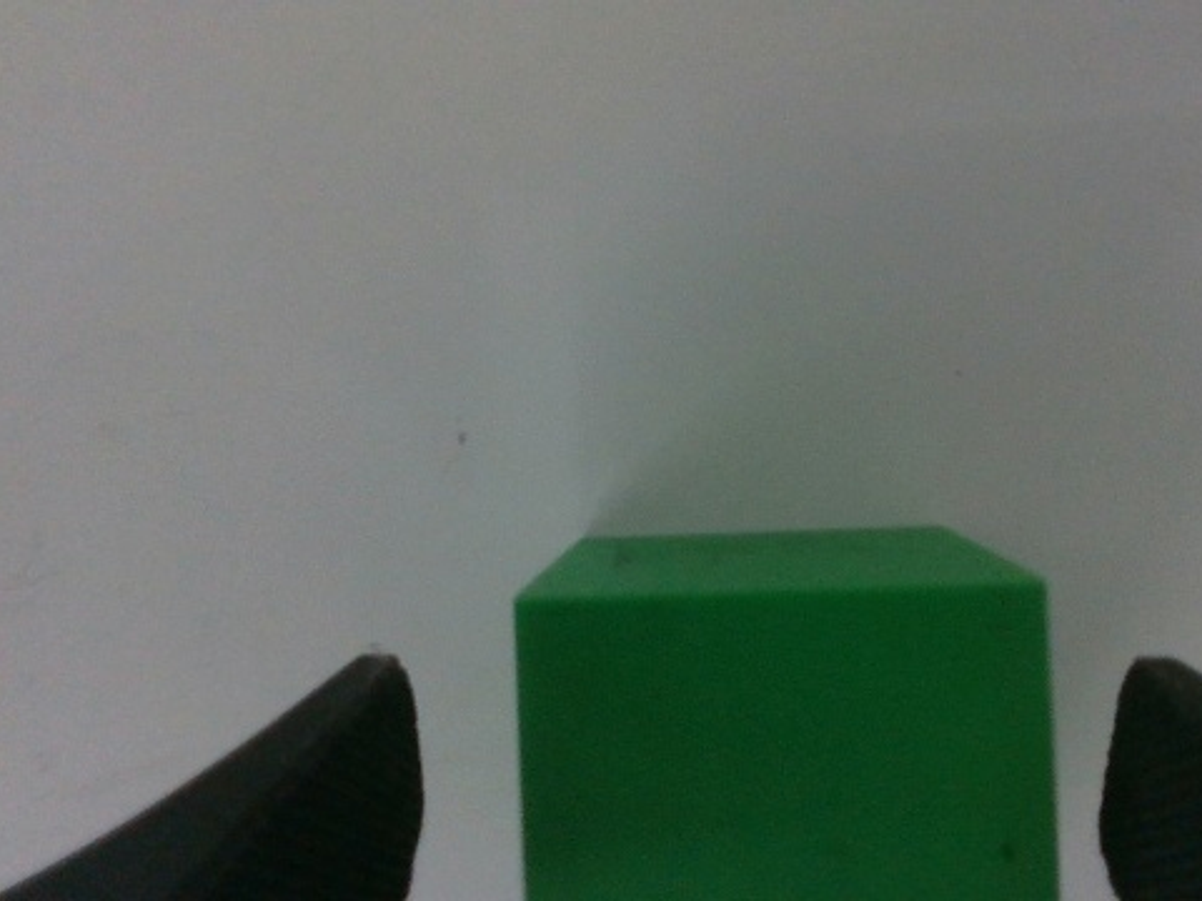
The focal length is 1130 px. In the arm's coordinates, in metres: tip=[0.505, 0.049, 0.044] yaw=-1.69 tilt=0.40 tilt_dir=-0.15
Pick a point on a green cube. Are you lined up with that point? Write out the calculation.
Green cube: pixel (782, 714)
Going straight down, the gripper lands at: (752, 761)
Gap right in the image ≈ 0.002 m
Gap up in the image ≈ 0.008 m
Image right, in the arm's axes = (cos(yaw), sin(yaw)) = (cos(-1.69), sin(-1.69)) = (-0.119, -0.993)
Image up, in the arm's axes = (-sin(yaw), cos(yaw)) = (0.993, -0.119)
Move = gap right × image right + gap up × image up = 0.002 × (-0.119, -0.993) + 0.008 × (0.993, -0.119) = (0.008, -0.003) m
Target = tip + move = (0.505, 0.049) + (0.008, -0.003) = (0.513, 0.046) m
Length of the move = √(0.008² + (-0.003)²) = 0.009 m
Lined up (within 0.02 m)? 0.009 < 0.02, so yes
